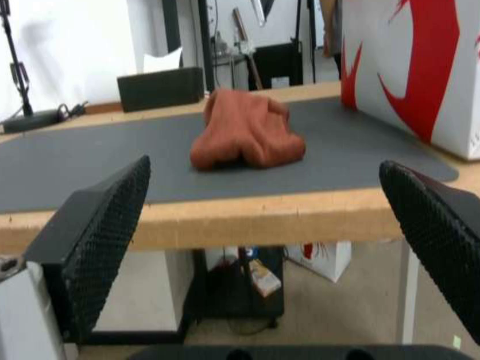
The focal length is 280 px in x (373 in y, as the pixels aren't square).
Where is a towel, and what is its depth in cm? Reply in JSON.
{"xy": [245, 131], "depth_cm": 30.9}
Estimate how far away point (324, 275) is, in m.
1.389
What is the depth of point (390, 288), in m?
1.265
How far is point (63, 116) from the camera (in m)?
0.855
